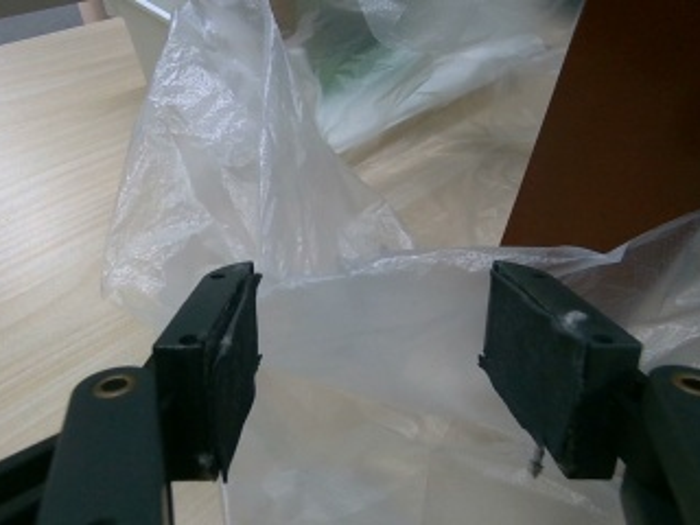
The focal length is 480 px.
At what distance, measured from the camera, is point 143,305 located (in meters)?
0.14

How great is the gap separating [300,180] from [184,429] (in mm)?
97

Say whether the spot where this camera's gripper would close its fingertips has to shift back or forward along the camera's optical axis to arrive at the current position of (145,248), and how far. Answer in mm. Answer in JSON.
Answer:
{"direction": "forward", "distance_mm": 26}

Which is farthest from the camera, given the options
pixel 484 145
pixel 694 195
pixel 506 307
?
pixel 484 145

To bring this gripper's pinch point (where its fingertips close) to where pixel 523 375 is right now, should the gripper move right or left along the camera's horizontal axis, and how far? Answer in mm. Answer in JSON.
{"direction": "right", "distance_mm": 26}

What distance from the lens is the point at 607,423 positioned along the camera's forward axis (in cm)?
7.4

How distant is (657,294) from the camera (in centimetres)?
12.2

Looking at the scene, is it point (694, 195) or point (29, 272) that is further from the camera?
point (29, 272)

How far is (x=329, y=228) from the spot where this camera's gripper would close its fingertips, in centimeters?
5.2

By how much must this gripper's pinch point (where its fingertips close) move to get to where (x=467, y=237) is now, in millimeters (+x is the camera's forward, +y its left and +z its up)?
(159, -60, 22)

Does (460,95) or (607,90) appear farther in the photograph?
(460,95)

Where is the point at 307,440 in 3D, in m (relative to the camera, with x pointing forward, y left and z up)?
(0.186, 0.017, -0.070)

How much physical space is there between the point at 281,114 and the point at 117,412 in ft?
0.36

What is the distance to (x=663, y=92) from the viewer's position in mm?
115

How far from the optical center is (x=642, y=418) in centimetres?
6.6

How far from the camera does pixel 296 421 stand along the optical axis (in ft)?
0.63

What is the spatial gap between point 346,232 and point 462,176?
0.541 feet

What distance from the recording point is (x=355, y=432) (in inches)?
7.46

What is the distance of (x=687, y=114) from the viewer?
0.11 m

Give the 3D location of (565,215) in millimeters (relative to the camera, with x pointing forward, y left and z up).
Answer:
(150, -67, 15)

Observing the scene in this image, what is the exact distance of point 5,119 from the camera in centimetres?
33.9

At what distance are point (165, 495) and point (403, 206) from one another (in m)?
0.25

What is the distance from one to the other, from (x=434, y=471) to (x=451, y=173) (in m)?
0.19

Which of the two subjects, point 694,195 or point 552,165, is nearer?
point 694,195

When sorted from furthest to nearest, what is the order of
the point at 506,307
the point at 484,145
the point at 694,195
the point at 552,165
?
the point at 484,145 → the point at 552,165 → the point at 694,195 → the point at 506,307

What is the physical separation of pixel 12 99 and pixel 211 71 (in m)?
0.30

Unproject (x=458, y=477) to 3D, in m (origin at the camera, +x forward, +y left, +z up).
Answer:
(0.179, -0.040, -0.081)
